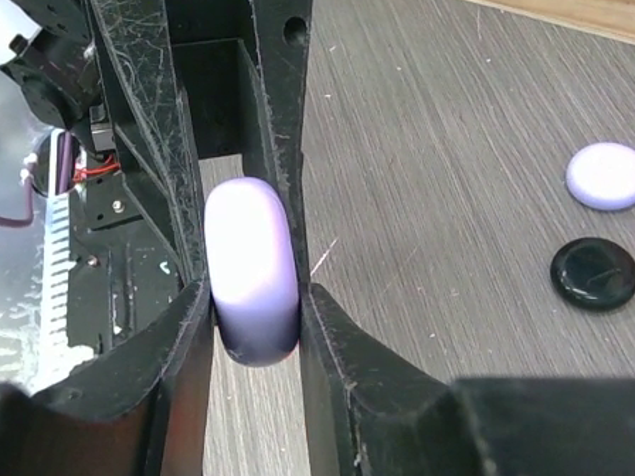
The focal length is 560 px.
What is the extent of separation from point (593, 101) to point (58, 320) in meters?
0.455

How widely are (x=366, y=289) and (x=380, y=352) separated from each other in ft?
1.023

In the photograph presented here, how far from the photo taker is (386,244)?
16.45 inches

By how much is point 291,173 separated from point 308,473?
0.259 metres

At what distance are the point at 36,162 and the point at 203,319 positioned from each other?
0.501 metres

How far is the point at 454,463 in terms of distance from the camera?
0.128 feet

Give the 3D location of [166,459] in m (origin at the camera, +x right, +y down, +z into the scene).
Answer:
(-0.020, 0.029, 0.072)

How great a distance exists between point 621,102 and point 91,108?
404mm

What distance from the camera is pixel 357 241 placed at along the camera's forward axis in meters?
0.424

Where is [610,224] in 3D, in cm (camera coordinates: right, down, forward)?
(19.5, -0.9, 39.0)

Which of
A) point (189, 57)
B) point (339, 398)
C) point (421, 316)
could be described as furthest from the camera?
point (421, 316)

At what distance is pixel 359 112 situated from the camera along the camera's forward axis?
477 millimetres

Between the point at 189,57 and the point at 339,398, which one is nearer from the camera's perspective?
the point at 339,398

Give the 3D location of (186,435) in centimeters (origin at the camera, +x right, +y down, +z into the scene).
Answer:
(-2.1, 3.2, 9.0)

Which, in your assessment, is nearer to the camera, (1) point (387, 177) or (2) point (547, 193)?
(2) point (547, 193)

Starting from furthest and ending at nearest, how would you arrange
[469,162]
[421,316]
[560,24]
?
[560,24]
[469,162]
[421,316]

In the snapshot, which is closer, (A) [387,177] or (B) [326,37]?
(A) [387,177]

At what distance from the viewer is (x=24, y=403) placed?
38mm

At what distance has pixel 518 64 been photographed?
18.23 inches

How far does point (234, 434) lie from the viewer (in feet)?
1.245

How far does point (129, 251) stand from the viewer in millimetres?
462

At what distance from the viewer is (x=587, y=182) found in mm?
387

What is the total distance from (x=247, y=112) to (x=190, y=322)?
0.338ft
